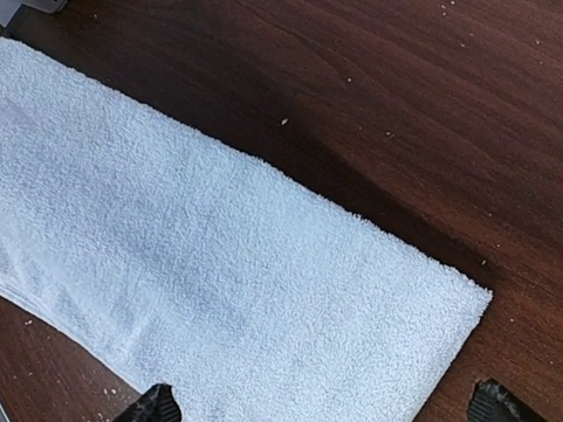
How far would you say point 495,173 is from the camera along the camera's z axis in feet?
0.693

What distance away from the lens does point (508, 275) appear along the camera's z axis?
197 millimetres

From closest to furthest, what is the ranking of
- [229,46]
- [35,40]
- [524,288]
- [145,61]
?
[524,288], [229,46], [145,61], [35,40]

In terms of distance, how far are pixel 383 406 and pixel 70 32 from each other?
1.653 ft

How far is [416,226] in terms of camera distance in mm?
223

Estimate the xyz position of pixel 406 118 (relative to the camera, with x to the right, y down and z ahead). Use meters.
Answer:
(0.079, -0.059, 0.239)

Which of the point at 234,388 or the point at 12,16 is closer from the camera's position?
the point at 234,388

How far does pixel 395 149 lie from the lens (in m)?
0.237

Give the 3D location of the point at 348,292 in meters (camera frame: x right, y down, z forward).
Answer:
(0.036, 0.045, 0.214)

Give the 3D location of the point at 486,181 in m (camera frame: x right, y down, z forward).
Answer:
(0.121, -0.017, 0.213)

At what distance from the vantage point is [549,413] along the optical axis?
0.170 m

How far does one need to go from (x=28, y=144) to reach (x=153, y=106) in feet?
0.447

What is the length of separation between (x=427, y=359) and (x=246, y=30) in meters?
0.274

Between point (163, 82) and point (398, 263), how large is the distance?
24.7cm

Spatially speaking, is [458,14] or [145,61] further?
[145,61]

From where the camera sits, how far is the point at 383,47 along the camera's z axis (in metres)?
0.256

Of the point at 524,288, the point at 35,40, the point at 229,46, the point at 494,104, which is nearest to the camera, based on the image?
the point at 524,288

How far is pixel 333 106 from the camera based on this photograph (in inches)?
10.20

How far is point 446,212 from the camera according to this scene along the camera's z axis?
0.716 ft

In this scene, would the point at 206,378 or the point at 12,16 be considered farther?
the point at 12,16

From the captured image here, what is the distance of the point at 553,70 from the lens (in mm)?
208

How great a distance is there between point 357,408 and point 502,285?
10.7 cm

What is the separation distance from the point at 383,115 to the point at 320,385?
170 mm
